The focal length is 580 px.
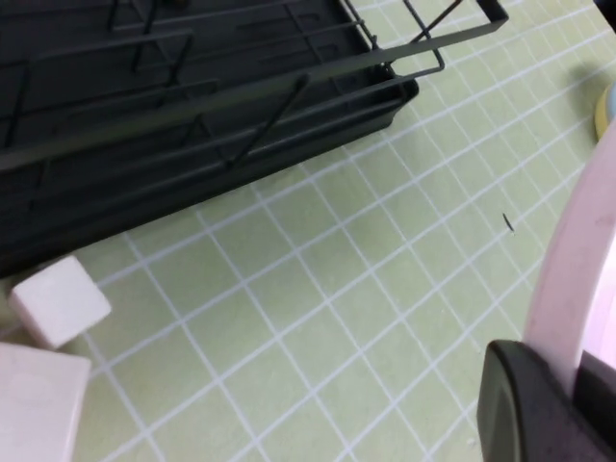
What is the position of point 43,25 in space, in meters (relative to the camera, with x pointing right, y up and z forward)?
(-0.158, 0.130, 0.357)

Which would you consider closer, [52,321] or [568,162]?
[52,321]

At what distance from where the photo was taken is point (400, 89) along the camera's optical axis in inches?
18.40

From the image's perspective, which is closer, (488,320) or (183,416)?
(183,416)

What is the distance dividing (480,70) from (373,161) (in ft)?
0.70

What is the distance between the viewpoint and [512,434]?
9.1 cm

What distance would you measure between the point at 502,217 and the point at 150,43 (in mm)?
327

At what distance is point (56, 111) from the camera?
12.98 inches

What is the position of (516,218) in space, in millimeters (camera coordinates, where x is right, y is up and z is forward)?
(192, 18, 528)

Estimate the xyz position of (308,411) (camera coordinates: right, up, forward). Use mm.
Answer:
(3, -104, 349)

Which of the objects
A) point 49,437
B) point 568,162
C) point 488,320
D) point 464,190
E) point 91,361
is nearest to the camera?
point 49,437

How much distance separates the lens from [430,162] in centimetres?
50.2

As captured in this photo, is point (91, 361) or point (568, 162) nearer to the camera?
point (91, 361)

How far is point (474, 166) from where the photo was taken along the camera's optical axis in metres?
0.53

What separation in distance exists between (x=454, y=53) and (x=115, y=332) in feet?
1.46

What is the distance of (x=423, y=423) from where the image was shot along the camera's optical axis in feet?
1.27

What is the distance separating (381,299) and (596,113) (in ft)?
1.40

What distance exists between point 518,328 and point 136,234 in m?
0.31

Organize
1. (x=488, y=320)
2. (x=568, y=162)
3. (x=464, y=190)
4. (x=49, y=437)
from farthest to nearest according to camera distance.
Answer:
1. (x=568, y=162)
2. (x=464, y=190)
3. (x=488, y=320)
4. (x=49, y=437)

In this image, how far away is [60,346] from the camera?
0.893ft

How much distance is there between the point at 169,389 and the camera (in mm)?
313

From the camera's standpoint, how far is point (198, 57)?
1.310 feet

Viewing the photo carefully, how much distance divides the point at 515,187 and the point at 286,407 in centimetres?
32.7
